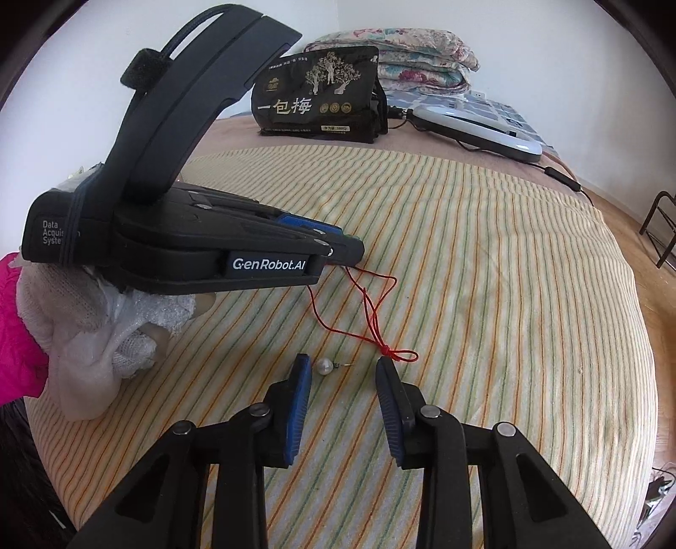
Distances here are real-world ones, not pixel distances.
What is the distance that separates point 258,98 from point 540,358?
1.720ft

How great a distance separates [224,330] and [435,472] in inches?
5.44

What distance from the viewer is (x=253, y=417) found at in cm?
6.3

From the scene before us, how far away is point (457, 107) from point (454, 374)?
899mm

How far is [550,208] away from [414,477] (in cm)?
29.0

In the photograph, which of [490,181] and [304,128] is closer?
[490,181]

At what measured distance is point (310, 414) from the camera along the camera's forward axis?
0.114m

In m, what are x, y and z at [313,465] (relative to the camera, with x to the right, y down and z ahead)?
(-0.012, 0.078, 0.098)

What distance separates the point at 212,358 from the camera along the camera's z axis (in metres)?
0.134

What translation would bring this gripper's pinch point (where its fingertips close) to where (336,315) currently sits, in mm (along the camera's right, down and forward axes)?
(-3, -24, 19)

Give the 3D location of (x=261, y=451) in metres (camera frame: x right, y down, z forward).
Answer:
(-0.020, 0.040, 0.055)

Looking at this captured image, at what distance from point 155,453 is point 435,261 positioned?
178 mm

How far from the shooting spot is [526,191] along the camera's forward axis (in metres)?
0.229

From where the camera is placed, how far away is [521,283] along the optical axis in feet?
0.497

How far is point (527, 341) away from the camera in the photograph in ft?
0.415

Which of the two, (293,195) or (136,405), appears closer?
(136,405)

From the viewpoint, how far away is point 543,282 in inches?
5.90

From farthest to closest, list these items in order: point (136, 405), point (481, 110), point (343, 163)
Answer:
point (481, 110), point (343, 163), point (136, 405)

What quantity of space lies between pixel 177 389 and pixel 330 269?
123 millimetres

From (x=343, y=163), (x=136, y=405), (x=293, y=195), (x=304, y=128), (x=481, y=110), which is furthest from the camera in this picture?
(x=481, y=110)

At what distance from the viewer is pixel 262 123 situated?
38.4 cm

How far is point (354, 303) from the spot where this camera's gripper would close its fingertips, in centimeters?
3.9

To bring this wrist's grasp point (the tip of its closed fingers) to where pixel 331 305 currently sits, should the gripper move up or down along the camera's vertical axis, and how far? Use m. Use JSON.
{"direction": "up", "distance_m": 0.030}

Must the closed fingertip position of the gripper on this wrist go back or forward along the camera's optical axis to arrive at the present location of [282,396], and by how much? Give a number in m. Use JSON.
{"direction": "back", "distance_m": 0.052}

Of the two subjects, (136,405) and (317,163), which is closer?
(136,405)

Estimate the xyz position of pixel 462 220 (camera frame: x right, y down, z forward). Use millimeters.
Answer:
(102, -61, 194)

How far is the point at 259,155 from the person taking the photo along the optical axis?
1.044 ft
